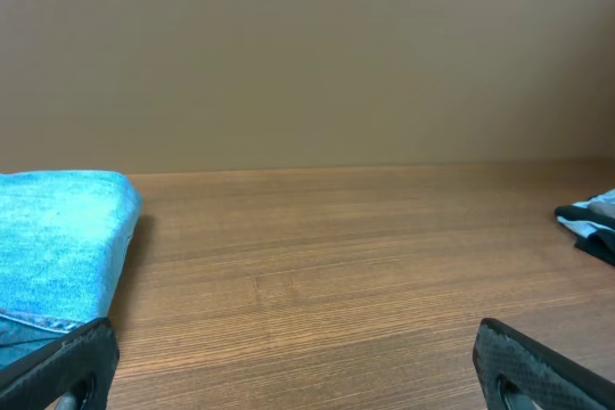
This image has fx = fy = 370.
Question: Along the approach axis only, how far from the fingertips to the denim @ x=33, y=228 in mm? Format: JSON
Answer: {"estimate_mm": 225}

Question: How far to the side of the end effector does the denim @ x=33, y=228 lie in mm? Format: JSON Positive means right.
Answer: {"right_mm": -247}

